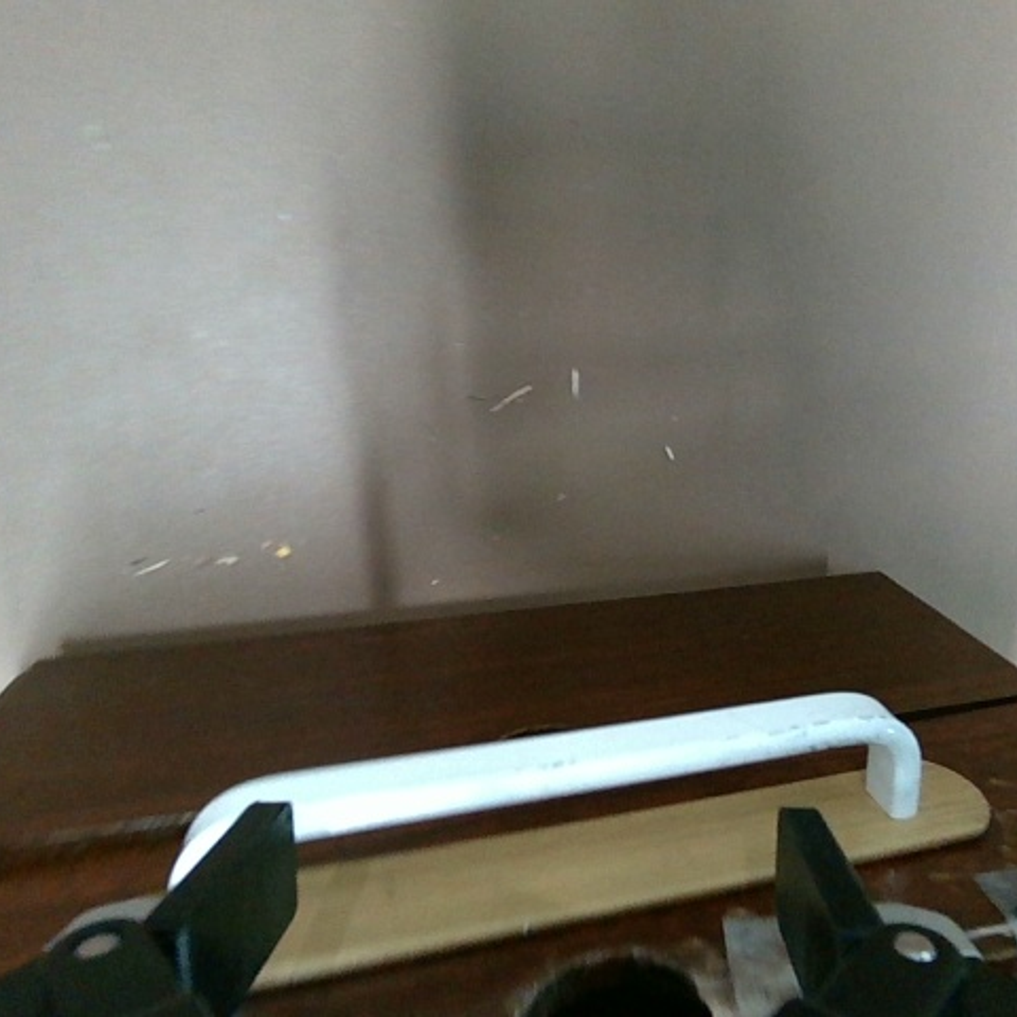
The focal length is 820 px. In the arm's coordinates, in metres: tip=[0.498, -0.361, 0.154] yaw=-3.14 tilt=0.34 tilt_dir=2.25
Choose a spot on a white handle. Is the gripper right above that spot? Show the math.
White handle: at (448, 782)
Where the gripper would land: (526, 783)
Error right in the picture ≈ -0.017 m
Error up in the picture ≈ 0.001 m
Picture right, in the arm's axes = (cos(yaw), sin(yaw)) = (cos(-3.14), sin(-3.14)) = (-1.000, -0.002)
Picture up, in the arm's axes = (-sin(yaw), cos(yaw)) = (0.002, -1.000)
Move = error right · picture right + error up · picture up = -0.017 · (-1.000, -0.002) + 0.001 · (0.002, -1.000) = (0.017, -0.001) m
New position = tip + move = (0.498, -0.361) + (0.017, -0.001) = (0.515, -0.362) m
Distance to move = √(0.017² + (-0.001)²) = 0.017 m
Lined up (within 0.02 m)? 0.017 < 0.02, so yes
